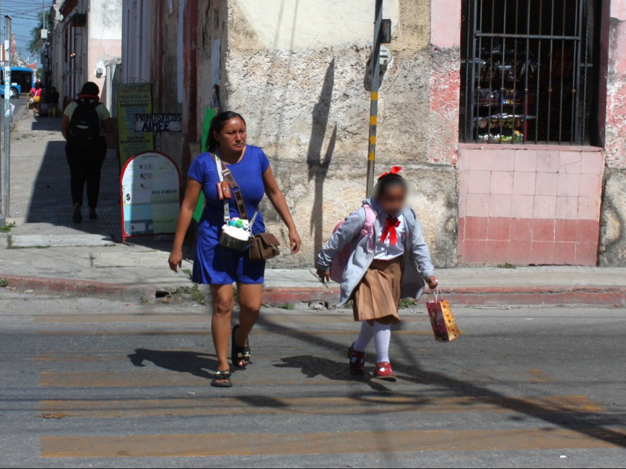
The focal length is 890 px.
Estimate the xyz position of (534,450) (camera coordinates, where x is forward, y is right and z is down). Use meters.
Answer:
(4.75, 1.18, 1.15)

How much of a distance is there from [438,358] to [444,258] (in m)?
3.35

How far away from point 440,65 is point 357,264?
458 centimetres

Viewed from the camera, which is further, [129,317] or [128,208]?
[128,208]

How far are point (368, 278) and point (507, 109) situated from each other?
5.32 meters

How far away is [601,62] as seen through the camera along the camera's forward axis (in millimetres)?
10224

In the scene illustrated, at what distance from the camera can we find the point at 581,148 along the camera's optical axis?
10.2 m

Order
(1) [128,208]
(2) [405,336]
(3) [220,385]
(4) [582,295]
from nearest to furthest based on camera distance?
(3) [220,385], (2) [405,336], (4) [582,295], (1) [128,208]

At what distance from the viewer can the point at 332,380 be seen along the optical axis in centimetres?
603

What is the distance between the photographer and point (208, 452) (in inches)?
180

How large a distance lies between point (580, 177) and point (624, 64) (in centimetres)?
136

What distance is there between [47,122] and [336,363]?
33237mm

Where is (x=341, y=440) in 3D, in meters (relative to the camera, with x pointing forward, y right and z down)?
(4.82, 0.15, 1.12)

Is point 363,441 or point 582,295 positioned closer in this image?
point 363,441

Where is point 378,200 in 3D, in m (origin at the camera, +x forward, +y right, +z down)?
(5.78, 0.43, -0.22)

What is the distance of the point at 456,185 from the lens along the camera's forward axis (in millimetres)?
9905

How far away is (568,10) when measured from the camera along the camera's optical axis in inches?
407

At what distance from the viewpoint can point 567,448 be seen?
481 centimetres

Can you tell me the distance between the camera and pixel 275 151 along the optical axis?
31.4 ft

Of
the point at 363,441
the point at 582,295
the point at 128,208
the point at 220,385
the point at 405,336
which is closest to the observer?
the point at 363,441

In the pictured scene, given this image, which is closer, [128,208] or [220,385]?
[220,385]

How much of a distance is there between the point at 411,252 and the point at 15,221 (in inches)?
306

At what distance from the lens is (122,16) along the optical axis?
82.8 ft
